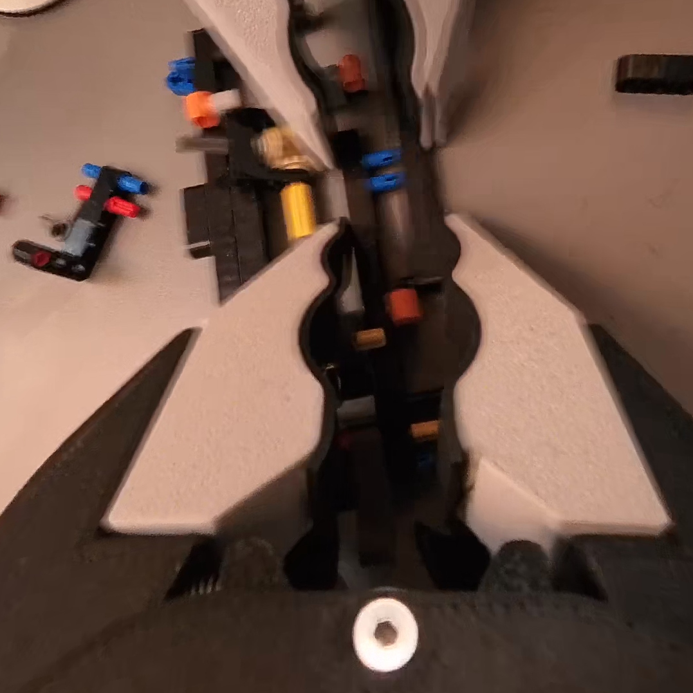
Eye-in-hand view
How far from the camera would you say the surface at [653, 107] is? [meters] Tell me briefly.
Estimated at 0.134 meters.
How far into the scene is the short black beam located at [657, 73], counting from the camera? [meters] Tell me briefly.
Close to 0.128 meters.
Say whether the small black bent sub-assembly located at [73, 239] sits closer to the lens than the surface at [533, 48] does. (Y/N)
N.
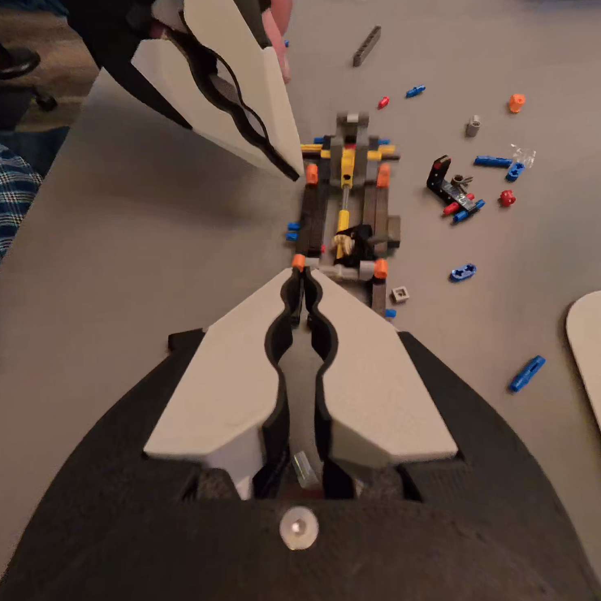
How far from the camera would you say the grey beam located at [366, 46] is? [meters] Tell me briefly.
Estimated at 0.301 meters.
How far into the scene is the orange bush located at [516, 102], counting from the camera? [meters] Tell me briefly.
Close to 0.254 meters.
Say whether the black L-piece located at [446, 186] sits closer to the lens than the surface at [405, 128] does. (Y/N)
Y.
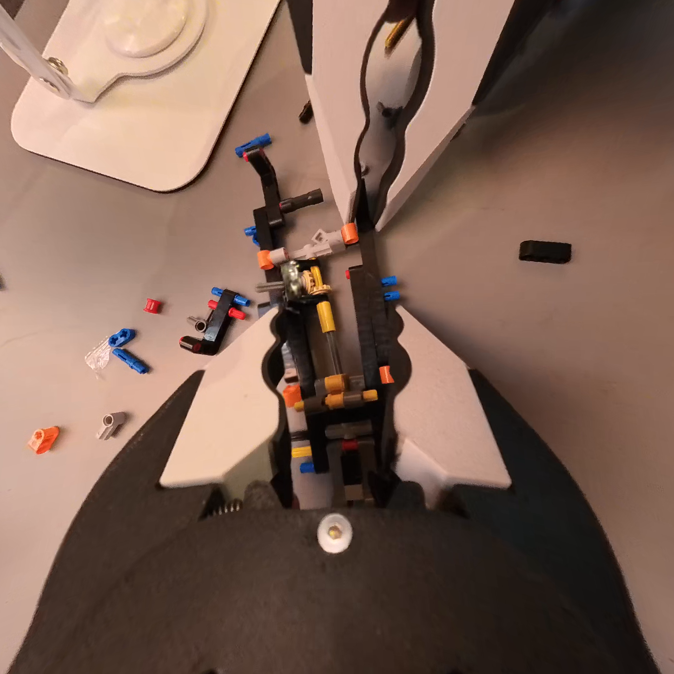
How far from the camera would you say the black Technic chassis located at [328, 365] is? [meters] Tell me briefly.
Estimated at 0.158 meters.
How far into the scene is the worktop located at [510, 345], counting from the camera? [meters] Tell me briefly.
Close to 0.146 meters.
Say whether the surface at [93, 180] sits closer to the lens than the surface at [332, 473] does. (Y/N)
N.
